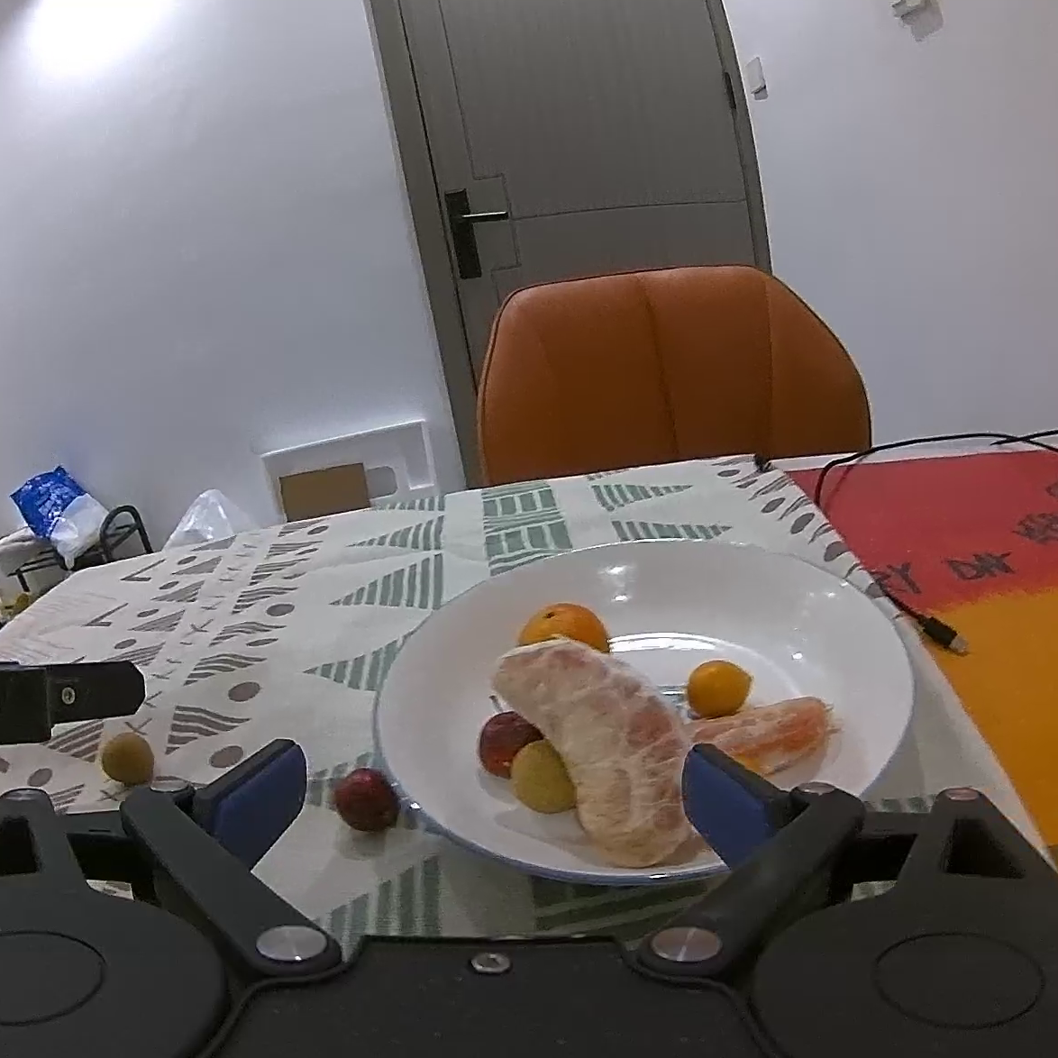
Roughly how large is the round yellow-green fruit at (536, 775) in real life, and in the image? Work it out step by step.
Real size ≈ 2.6 cm
Edges: (524, 747), (554, 813)
Apparent size = √((554 − 524)² + (813 − 747)²) = 72 px
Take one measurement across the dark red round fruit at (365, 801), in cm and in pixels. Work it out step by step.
Real size ≈ 2.5 cm
Edges: (347, 774), (384, 829)
Apparent size = √((384 − 347)² + (829 − 774)²) = 66 px
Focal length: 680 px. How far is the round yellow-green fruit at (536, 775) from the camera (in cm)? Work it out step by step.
Distance = focal length × real size ÷ apparent size = 680 × 2.6 ÷ 72 = 24.6 cm
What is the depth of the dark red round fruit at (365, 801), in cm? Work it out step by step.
Distance = focal length × real size ÷ apparent size = 680 × 2.5 ÷ 66 = 25.8 cm
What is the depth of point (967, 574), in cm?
32.9
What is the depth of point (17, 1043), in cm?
3.5
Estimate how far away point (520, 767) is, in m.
0.23
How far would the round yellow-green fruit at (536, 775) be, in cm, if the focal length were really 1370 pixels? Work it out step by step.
Distance = focal length × real size ÷ apparent size = 1370 × 2.6 ÷ 72 = 49.5 cm
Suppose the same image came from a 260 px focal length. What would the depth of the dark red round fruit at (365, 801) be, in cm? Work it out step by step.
Distance = focal length × real size ÷ apparent size = 260 × 2.5 ÷ 66 = 9.8 cm
